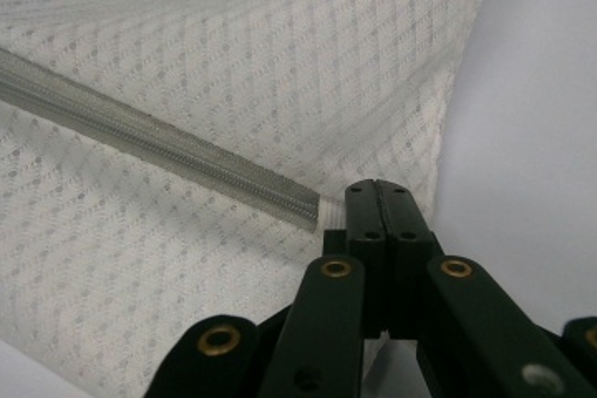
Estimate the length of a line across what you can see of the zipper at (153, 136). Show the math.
True span: about 1.5 cm
Endpoints: (143, 159), (160, 121)
Span in pixels = sqrt((160 - 143)^2 + (159 - 121)^2) = 42 px
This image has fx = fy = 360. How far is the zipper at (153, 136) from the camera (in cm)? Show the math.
Distance = focal length * true span / span in pixels = 360 * 1.5 / 42 = 12.9 cm
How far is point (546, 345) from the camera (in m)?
0.049
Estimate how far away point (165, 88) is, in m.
0.136
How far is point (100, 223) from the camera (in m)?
0.118
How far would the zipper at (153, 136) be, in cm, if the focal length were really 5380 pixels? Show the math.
Distance = focal length * true span / span in pixels = 5380 * 1.5 / 42 = 192.1 cm
